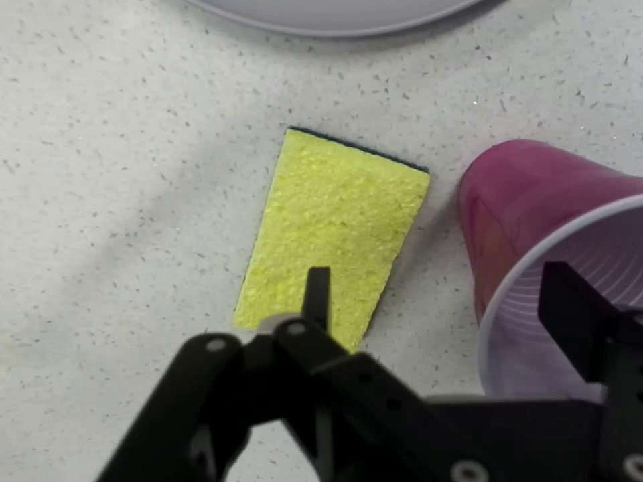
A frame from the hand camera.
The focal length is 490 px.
> Depth of the yellow sponge near <335, 221> from the viewer (centimeters)? A rough figure will do.
23cm
> How far away from the viewer does the point at <523, 132> sit (centimeters)? A rough figure will do.
23cm
> Looking at this photo, what's the depth of the point at <368, 225> (centimeters)? A rough figure will do.
23cm
> Quick sanity check: the point at <21, 240> more than 10cm out from the camera?
yes
> Which one is more distant from the lens: the point at <167, 209> or the point at <94, 432>?
the point at <94, 432>
